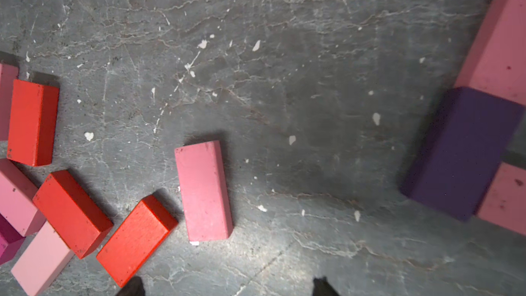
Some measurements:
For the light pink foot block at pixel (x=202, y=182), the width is 3 centimetres.
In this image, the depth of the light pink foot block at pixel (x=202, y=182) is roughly 17 centimetres.
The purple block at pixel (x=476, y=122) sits 13 centimetres from the camera.
